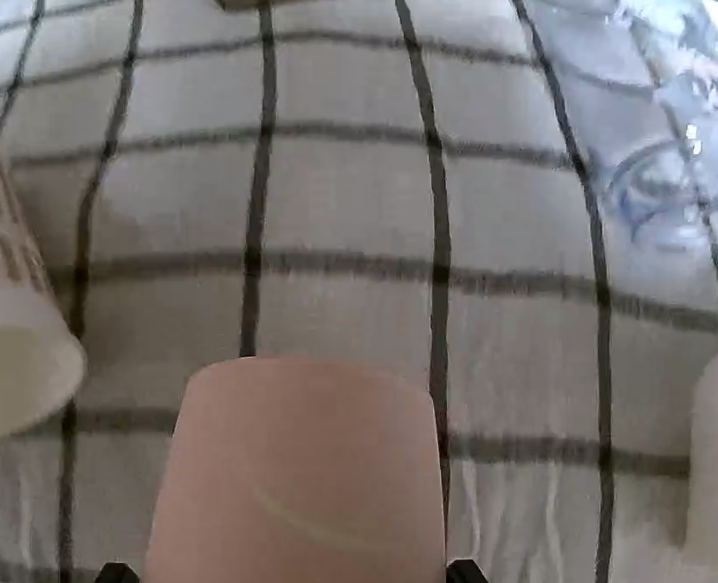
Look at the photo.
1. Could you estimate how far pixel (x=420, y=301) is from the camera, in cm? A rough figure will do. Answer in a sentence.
From the viewpoint of this photo, pixel (x=420, y=301) is 16 cm away.
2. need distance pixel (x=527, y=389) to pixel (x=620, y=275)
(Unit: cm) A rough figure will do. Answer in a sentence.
The distance from pixel (x=527, y=389) to pixel (x=620, y=275) is 6 cm.
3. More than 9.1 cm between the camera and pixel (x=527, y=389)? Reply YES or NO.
YES
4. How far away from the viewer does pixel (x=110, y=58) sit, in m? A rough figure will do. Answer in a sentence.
Pixel (x=110, y=58) appears at a camera distance of 0.20 m.
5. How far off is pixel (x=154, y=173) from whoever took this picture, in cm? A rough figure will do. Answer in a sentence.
Looking through the camera, pixel (x=154, y=173) is about 18 cm away.
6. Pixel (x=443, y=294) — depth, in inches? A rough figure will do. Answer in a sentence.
From where the picture was taken, pixel (x=443, y=294) is about 7 in away.
